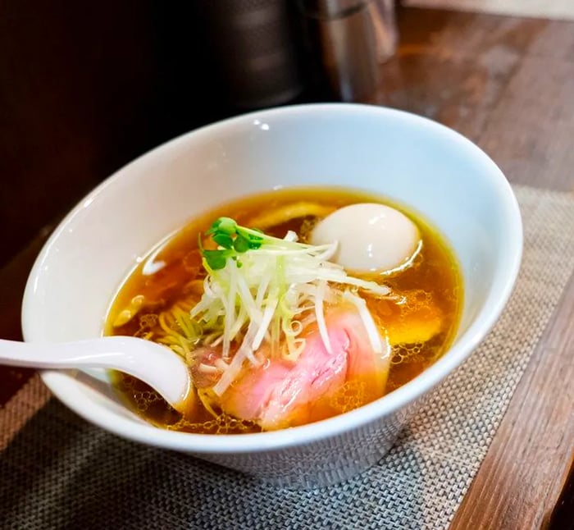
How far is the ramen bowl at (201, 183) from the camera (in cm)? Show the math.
Edge pixels: (25, 292), (512, 292)
Real size: about 20.2 cm
Apparent size = 512 - 25 = 487 px
Focal length: about 940 px
Depth = focal length * real size / apparent size = 940 * 20.2 / 487 = 39.0 cm
